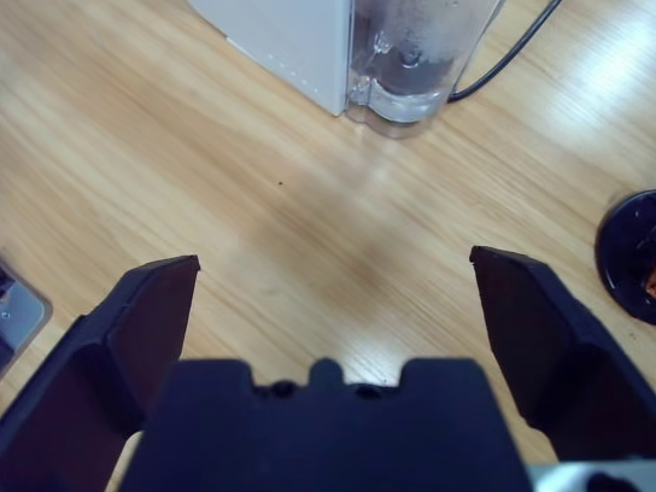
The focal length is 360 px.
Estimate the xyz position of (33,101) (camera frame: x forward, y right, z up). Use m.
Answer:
(0.323, -0.263, 0.129)

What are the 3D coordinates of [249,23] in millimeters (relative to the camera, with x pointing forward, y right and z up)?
(286, -60, 169)

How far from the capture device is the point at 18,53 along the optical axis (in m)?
0.334

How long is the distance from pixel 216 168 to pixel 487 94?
0.240 meters

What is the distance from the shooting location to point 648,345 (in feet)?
0.900

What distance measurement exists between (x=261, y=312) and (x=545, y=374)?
23.0 centimetres

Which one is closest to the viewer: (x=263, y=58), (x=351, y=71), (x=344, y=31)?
(x=344, y=31)

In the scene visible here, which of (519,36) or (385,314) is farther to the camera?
(519,36)

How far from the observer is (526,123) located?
0.314m

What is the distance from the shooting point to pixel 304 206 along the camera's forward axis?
0.301m

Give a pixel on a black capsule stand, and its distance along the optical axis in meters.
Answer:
[652,258], 0.266 meters

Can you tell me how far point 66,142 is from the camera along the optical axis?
315mm

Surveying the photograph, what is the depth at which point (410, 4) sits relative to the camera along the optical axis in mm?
189

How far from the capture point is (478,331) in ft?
0.913

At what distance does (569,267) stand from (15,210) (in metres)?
0.464

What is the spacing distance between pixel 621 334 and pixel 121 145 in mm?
439

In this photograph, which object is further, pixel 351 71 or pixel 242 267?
pixel 242 267

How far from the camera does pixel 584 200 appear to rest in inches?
11.78
